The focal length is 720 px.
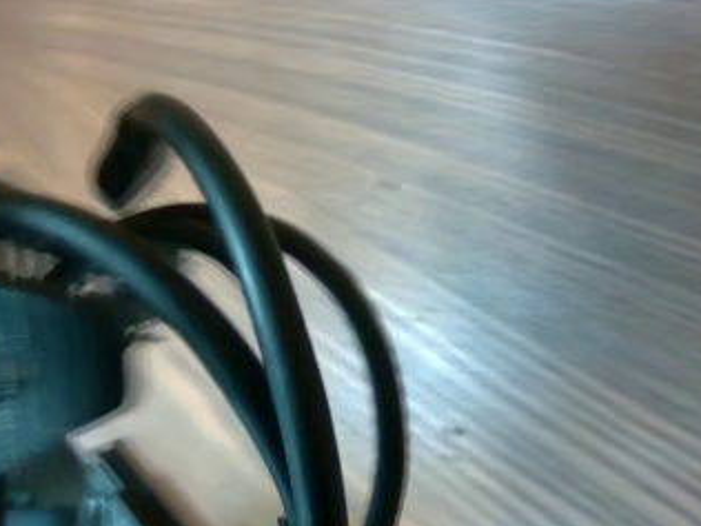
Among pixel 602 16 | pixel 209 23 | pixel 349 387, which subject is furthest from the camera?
pixel 209 23

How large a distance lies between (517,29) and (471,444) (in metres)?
0.127

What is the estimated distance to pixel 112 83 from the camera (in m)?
0.388

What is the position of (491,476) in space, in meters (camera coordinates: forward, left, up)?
(0.230, -0.045, -0.069)

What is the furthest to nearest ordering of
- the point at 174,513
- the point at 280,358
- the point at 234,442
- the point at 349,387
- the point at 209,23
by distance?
1. the point at 174,513
2. the point at 234,442
3. the point at 209,23
4. the point at 349,387
5. the point at 280,358

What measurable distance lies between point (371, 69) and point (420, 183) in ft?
0.135

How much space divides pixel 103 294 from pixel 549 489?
0.162m

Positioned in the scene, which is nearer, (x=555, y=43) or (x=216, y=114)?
(x=555, y=43)

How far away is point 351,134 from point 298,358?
0.574ft

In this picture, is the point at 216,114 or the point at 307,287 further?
the point at 216,114

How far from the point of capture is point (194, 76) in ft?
1.059

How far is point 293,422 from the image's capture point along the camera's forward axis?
0.084 m

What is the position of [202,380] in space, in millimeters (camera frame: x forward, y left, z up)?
(373, 78, -62)

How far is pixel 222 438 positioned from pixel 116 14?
224 millimetres

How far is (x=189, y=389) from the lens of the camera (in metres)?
0.387

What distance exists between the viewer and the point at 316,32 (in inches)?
10.05

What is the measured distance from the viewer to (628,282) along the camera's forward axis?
0.602 ft

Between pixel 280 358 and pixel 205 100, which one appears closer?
pixel 280 358

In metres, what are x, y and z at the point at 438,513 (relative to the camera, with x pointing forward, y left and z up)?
(0.253, -0.031, -0.089)

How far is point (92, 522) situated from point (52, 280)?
0.417m

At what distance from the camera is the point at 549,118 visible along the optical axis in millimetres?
193

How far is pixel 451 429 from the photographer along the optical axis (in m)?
0.240

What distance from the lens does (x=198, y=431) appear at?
390mm
